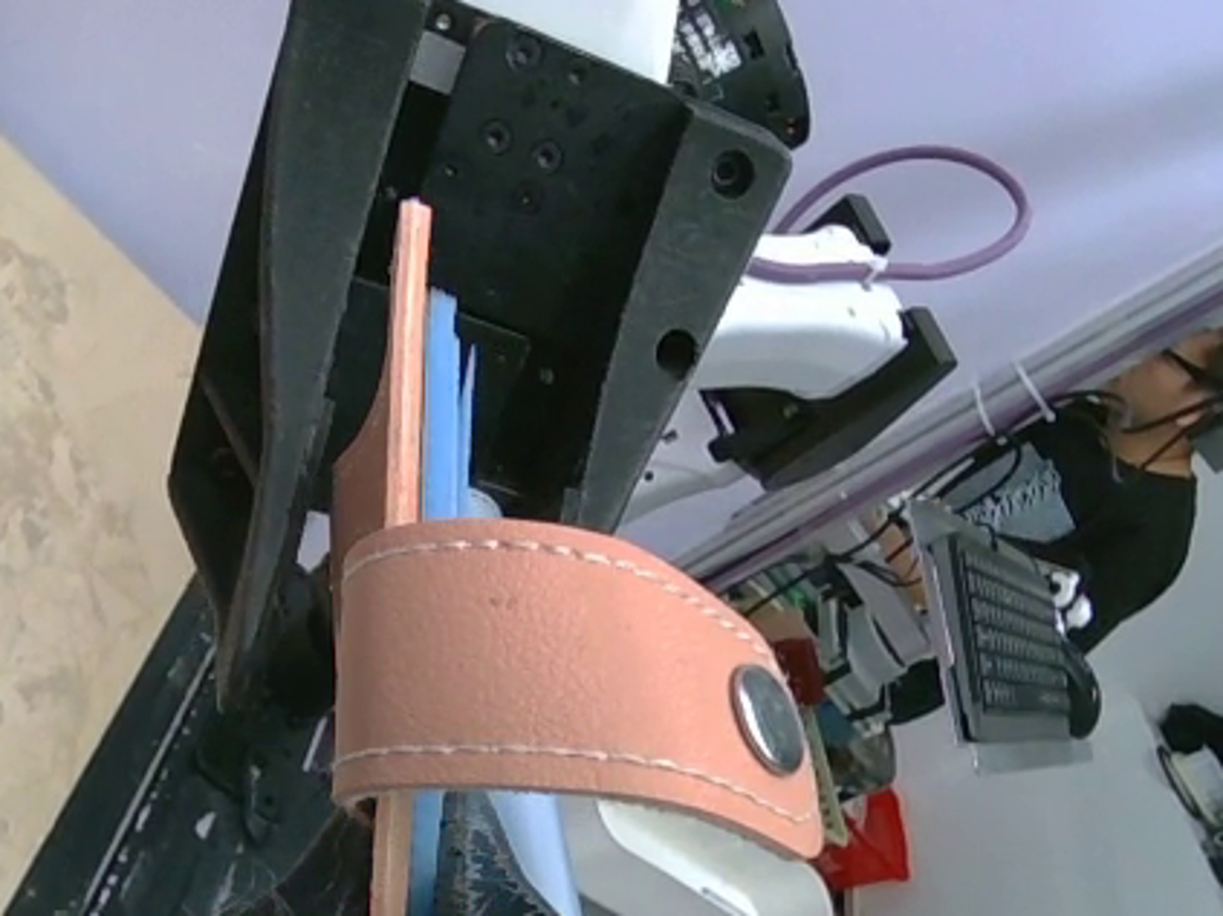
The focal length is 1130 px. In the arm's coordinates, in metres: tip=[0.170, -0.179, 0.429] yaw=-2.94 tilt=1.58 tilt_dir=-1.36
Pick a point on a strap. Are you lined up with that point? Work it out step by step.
Strap: at (513, 654)
Going straight down, the gripper lands: left of the picture
Gap right in the picture ≈ -0.026 m (as if seen from straight overhead; perspective puts the point's pixel right of the landing spot)
Gap up in the picture ≈ -0.014 m
Picture right, in the arm's axes = (cos(yaw), sin(yaw)) = (cos(-2.94), sin(-2.94)) = (-0.980, -0.200)
Picture up, in the arm's axes = (-sin(yaw), cos(yaw)) = (0.200, -0.980)
Move = gap right · picture right + gap up · picture up = -0.026 · (-0.980, -0.200) + (-0.014) · (0.200, -0.980) = (0.023, 0.019) m
Target = tip + move = (0.170, -0.179) + (0.023, 0.019) = (0.193, -0.160) m
Distance to move = √(0.023² + 0.019²) = 0.030 m
Lined up (within 0.02 m)? 0.030 ≥ 0.02, so no
